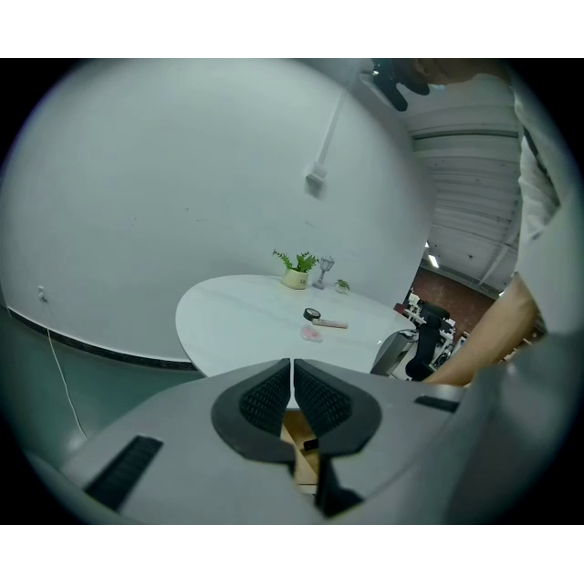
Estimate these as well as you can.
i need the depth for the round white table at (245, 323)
Its depth is about 27.8 cm.
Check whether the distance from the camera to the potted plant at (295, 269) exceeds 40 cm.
Yes.
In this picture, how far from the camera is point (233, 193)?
Its depth is about 50.1 cm.
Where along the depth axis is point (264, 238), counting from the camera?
That's 64.3 cm.
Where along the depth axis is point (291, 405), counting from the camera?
Close to 15.0 cm.
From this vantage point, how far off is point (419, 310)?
Roughly 315.7 cm.
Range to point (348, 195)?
Depth: 72.7 cm.
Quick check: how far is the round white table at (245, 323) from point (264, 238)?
Roughly 49.6 cm in a straight line.
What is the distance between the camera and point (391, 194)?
Close to 86.9 cm.
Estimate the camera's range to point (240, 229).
58.1 cm or so.
